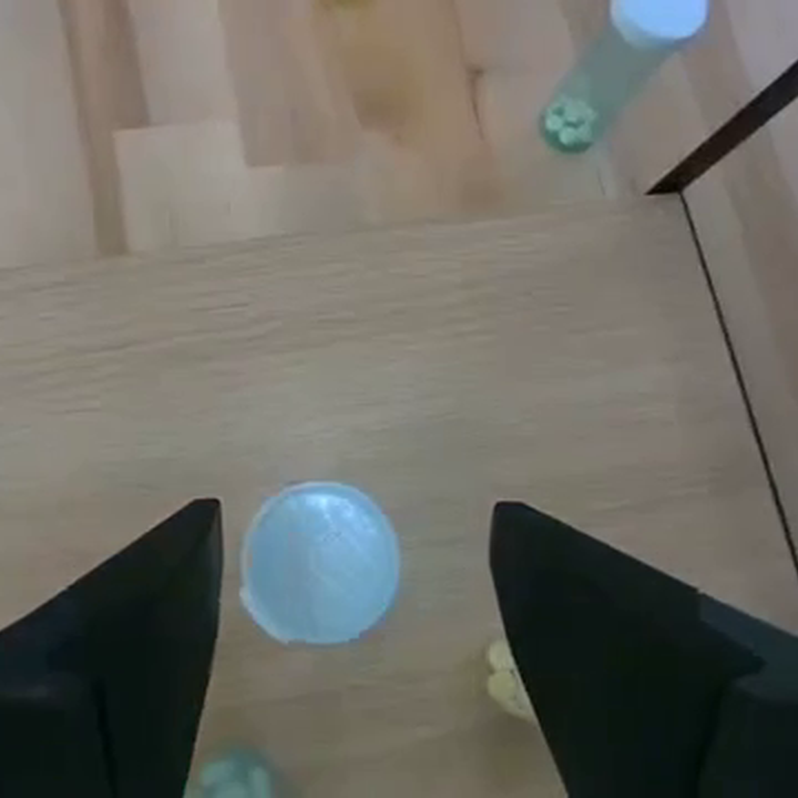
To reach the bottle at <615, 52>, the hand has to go right.
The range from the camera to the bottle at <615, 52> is 8.7 inches.
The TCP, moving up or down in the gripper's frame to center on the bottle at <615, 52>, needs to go 3.3 inches up.
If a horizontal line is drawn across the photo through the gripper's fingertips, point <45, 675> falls below it.
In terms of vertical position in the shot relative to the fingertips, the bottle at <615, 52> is further up.
